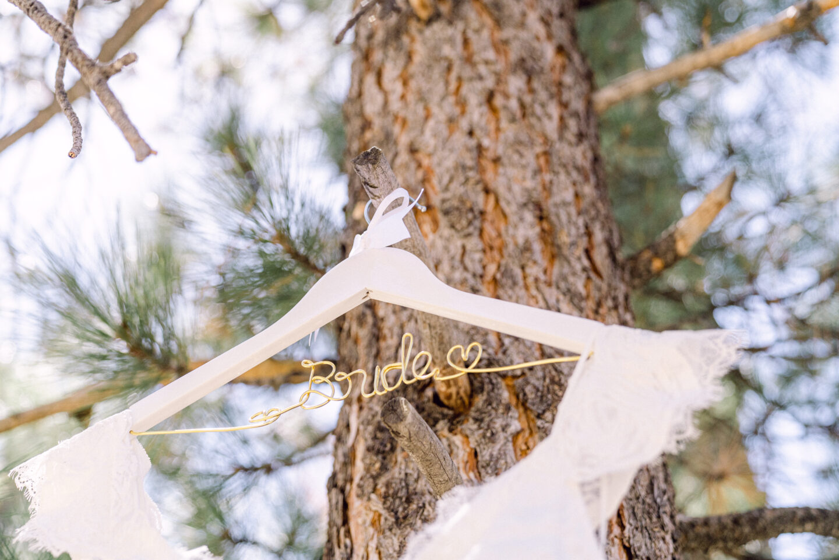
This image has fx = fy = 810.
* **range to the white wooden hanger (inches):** 23.1
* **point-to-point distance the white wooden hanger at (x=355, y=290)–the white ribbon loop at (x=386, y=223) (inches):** 2.2
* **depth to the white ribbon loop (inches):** 23.8
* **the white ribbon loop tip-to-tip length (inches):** 2.8
